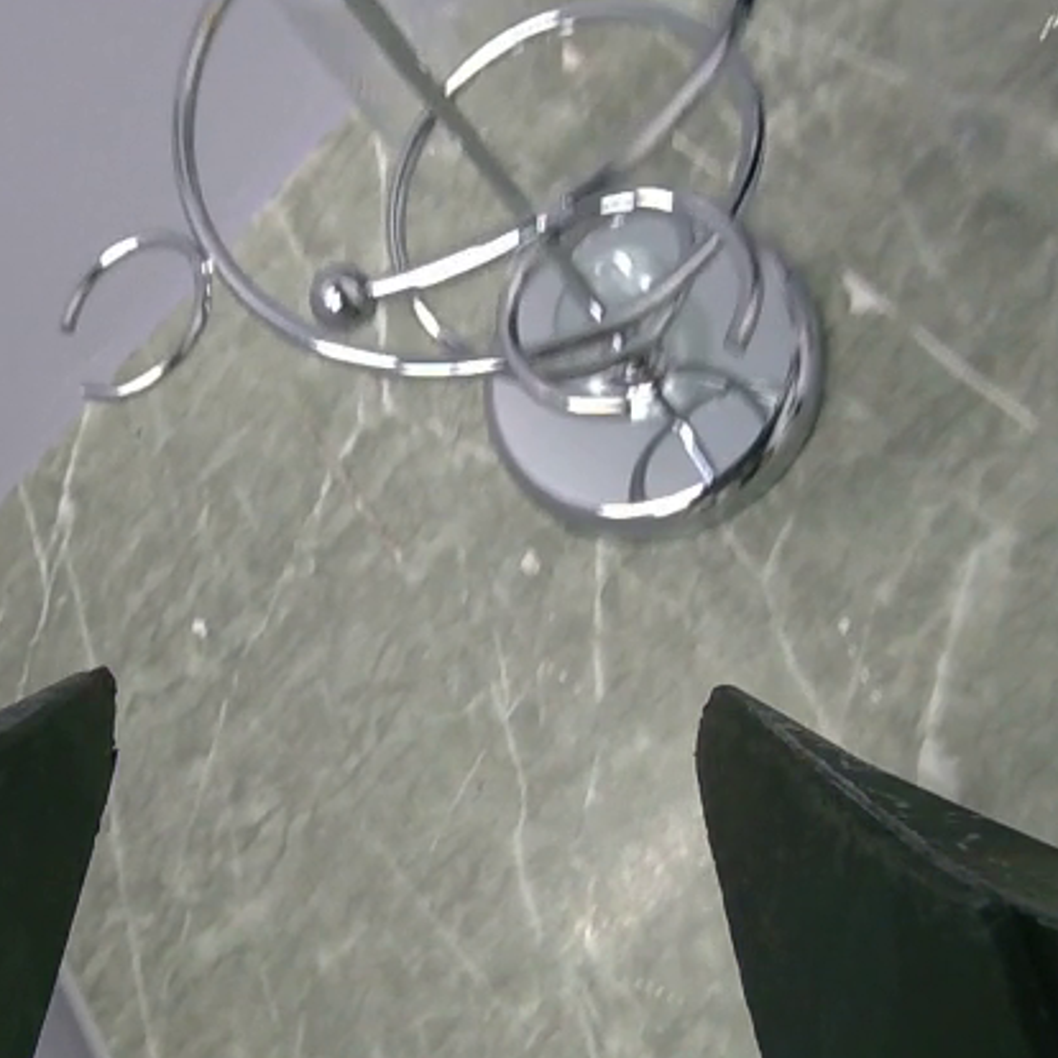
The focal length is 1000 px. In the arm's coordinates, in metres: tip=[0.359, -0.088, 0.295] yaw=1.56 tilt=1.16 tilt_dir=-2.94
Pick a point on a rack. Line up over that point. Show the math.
Rack: pixel (652, 389)
Spot straight below the gripper: (748, 783)
Offset right in the picture ≈ -0.025 m
Offset up in the picture ≈ 0.161 m
Picture right, in the arm's axes = (cos(yaw), sin(yaw)) = (cos(1.56), sin(1.56)) = (0.011, 1.000)
Picture up, in the arm's axes = (-sin(yaw), cos(yaw)) = (-1.000, 0.011)
Move = offset right × picture right + offset up × picture up = -0.025 × (0.011, 1.000) + 0.161 × (-1.000, 0.011) = (-0.161, -0.023) m
New position = tip + move = (0.359, -0.088) + (-0.161, -0.023) = (0.198, -0.111) m
Length of the move = √((-0.161)² + (-0.023)²) = 0.163 m
Lined up before the move (within 0.02 m)? 0.163 ≥ 0.02, so no
